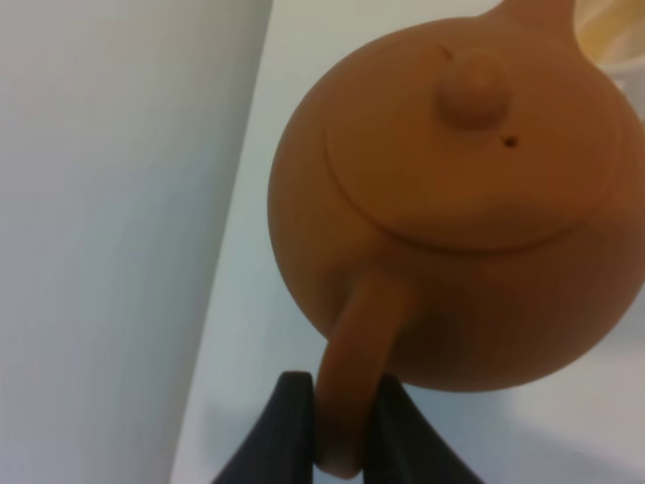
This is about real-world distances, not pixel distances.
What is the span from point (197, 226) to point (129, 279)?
47 mm

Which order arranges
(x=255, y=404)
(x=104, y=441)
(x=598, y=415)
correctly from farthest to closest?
(x=104, y=441), (x=255, y=404), (x=598, y=415)

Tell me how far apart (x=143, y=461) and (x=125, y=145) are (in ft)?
0.544

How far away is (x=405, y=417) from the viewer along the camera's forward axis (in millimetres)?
99

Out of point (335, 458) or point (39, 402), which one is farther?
point (39, 402)

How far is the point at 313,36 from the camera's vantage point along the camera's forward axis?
0.306 metres

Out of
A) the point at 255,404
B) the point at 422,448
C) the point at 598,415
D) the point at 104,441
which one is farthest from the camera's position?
the point at 104,441

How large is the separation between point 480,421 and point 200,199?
0.198 m

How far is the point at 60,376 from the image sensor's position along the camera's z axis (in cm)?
29.8

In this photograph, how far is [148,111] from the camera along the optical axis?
1.063 feet

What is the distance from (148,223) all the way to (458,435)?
0.635 ft

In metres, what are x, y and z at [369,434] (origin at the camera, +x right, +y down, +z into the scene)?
(0.007, 0.033, 0.107)

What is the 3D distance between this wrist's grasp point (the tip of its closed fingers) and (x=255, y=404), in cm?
16.0

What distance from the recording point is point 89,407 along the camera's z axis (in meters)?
0.307

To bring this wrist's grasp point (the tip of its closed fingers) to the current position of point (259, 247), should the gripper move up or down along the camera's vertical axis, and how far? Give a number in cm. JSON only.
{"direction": "up", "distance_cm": 3.0}

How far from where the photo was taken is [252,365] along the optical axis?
28.1cm

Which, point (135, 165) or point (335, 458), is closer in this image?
point (335, 458)

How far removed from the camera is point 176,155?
1.095ft

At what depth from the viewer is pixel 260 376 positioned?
0.276 m

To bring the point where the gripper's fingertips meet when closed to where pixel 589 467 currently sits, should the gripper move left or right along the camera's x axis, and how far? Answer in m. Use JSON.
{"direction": "right", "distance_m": 0.078}

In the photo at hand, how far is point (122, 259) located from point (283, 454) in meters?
0.249

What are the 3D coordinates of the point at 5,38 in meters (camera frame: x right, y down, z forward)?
(-0.150, -0.097, 0.287)

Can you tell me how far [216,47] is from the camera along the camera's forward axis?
342 mm

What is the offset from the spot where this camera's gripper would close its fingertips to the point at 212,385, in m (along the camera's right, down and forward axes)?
(-0.059, 0.036, 0.169)

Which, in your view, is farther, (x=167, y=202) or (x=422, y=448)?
(x=167, y=202)

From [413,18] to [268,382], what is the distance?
174 millimetres

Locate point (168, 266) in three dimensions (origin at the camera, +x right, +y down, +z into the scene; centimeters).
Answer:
(-8.6, 1.1, 33.2)
